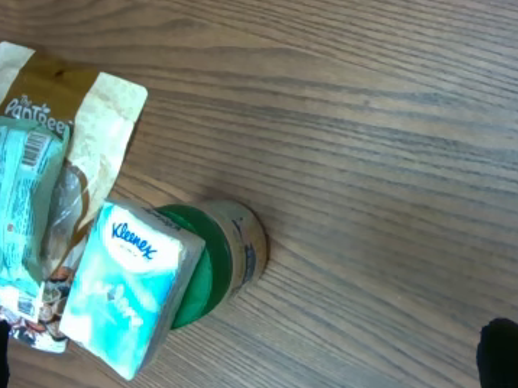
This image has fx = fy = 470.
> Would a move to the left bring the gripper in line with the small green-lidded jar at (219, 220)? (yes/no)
Yes.
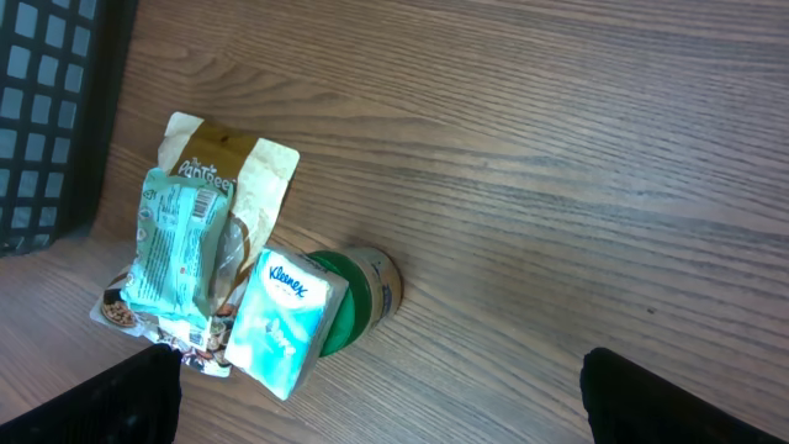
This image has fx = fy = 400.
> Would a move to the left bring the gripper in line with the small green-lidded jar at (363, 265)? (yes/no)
Yes.
